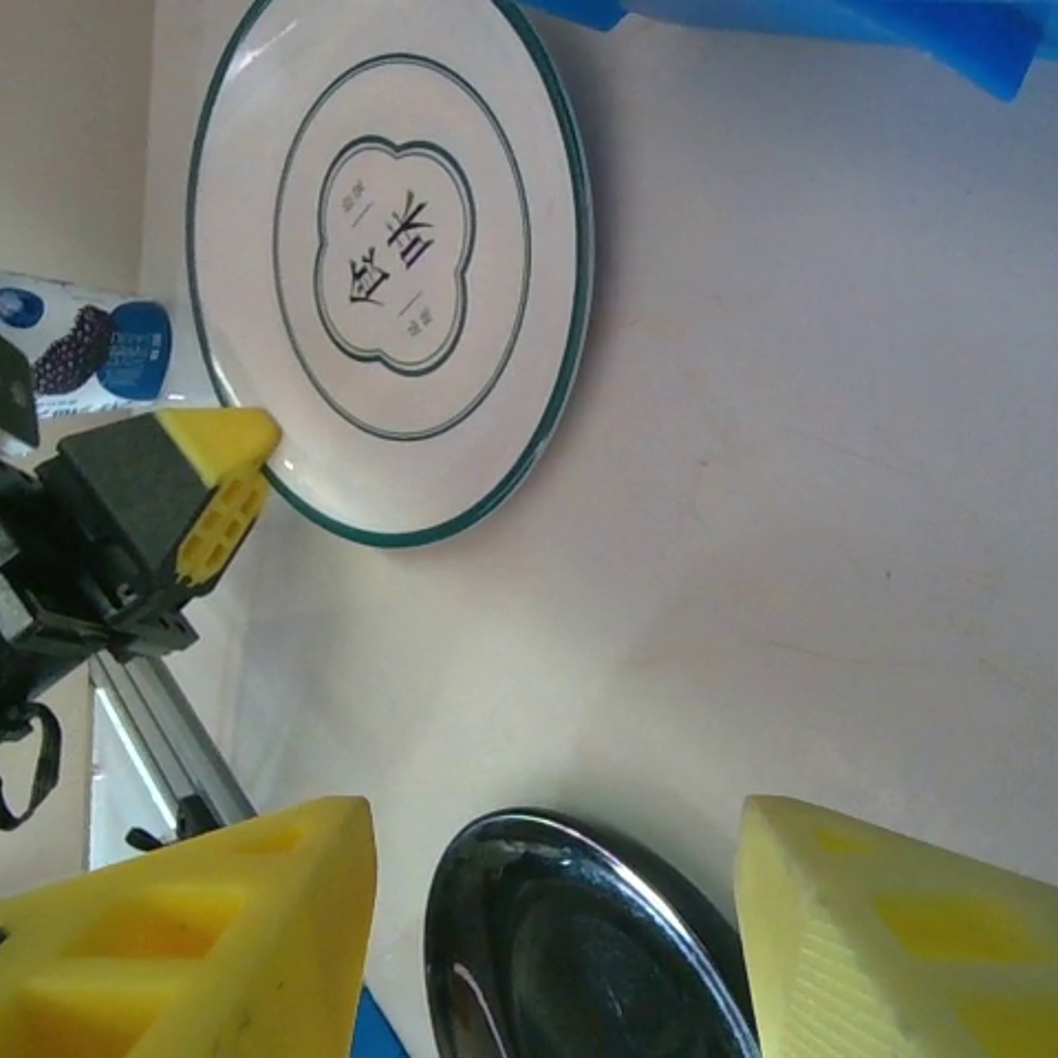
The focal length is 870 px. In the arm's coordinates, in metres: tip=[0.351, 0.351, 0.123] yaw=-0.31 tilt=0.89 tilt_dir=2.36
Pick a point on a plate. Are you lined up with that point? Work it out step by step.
Plate: pixel (389, 214)
Going straight down, the gripper lands at: (969, 667)
Gap right in the picture ≈ -0.192 m
Gap up in the picture ≈ 0.118 m
Picture right, in the arm's axes = (cos(yaw), sin(yaw)) = (cos(-0.31), sin(-0.31)) = (0.952, -0.305)
Picture up, in the arm's axes = (-sin(yaw), cos(yaw)) = (0.305, 0.952)
Move = gap right × picture right + gap up × picture up = -0.192 × (0.952, -0.305) + 0.118 × (0.305, 0.952) = (-0.147, 0.171) m
New position = tip + move = (0.351, 0.351) + (-0.147, 0.171) = (0.204, 0.522) m
Length of the move = √((-0.147)² + 0.171²) = 0.225 m
Lined up (within 0.02 m)? 0.225 ≥ 0.02, so no
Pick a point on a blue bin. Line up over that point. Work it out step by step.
Blue bin: pixel (986, 42)
Going straight down, the gripper lands at: (969, 667)
Gap right in the picture ≈ 0.012 m
Gap up in the picture ≈ 0.099 m
Picture right, in the arm's axes = (cos(yaw), sin(yaw)) = (cos(-0.31), sin(-0.31)) = (0.952, -0.305)
Picture up, in the arm's axes = (-sin(yaw), cos(yaw)) = (0.305, 0.952)
Move = gap right × picture right + gap up × picture up = 0.012 × (0.952, -0.305) + 0.099 × (0.305, 0.952) = (0.042, 0.091) m
New position = tip + move = (0.351, 0.351) + (0.042, 0.091) = (0.393, 0.442) m
Length of the move = √(0.042² + 0.091²) = 0.100 m
Lined up already (within 0.02 m)? 0.100 ≥ 0.02, so no
